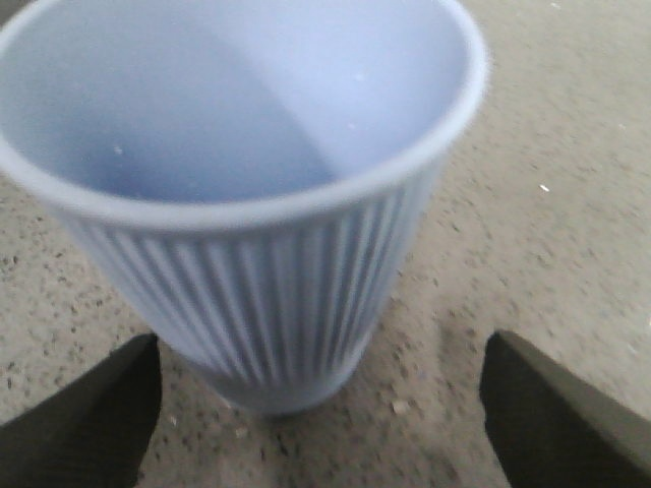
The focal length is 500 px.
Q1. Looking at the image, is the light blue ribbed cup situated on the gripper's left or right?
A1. Left.

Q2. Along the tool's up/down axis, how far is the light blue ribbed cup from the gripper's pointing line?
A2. Up by 4.3 cm.

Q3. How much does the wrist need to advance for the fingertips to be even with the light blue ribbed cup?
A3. 3.9 cm.

